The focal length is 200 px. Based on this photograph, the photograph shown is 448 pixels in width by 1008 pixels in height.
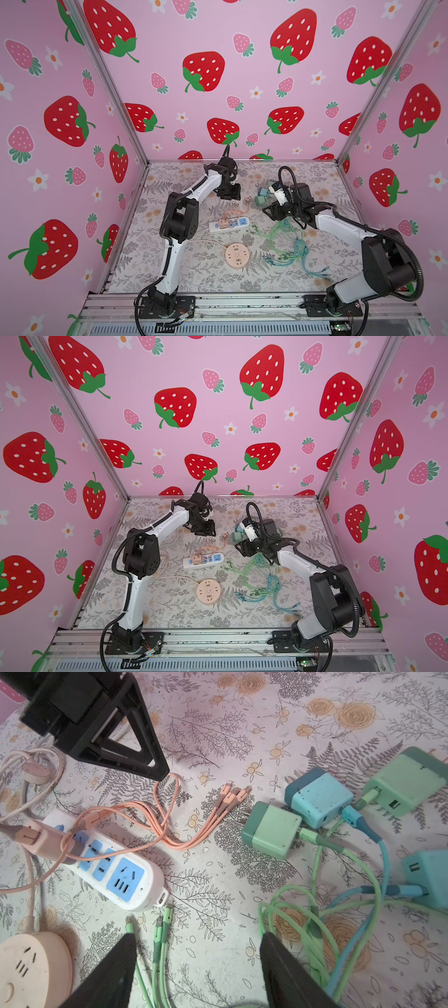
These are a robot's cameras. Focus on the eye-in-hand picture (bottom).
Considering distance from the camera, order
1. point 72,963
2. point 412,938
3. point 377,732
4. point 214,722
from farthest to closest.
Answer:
point 214,722 → point 377,732 → point 72,963 → point 412,938

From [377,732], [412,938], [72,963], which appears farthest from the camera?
[377,732]

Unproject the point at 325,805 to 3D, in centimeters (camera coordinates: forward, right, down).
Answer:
(19.3, 9.0, -3.0)

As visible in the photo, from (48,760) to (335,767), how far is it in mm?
456

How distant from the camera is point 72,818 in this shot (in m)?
0.233

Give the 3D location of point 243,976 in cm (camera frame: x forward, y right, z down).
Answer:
(18.4, 1.5, 11.4)

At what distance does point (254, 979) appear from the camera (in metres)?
0.183

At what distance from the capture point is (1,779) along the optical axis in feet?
1.058

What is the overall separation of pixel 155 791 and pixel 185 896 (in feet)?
0.453

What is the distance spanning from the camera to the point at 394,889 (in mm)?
175

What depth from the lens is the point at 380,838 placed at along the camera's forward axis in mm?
183

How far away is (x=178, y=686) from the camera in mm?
323

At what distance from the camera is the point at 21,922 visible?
22.7 cm

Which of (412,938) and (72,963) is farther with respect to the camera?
(72,963)

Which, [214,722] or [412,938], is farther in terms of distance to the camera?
[214,722]

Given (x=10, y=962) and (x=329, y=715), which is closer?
(x=10, y=962)

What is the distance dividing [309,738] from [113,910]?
0.304 m

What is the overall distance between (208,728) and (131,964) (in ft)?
0.937

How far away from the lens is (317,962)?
0.148 meters

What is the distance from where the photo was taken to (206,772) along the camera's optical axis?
25.9 centimetres

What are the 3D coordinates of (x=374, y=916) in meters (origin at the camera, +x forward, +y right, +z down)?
(0.169, 0.112, 0.054)

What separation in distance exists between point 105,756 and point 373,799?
0.251m

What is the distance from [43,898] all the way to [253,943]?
0.268m
